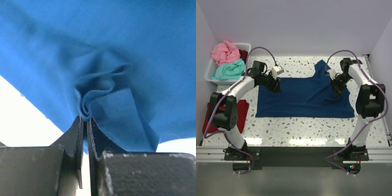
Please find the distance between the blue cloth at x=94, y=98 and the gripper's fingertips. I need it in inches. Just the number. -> 1.2
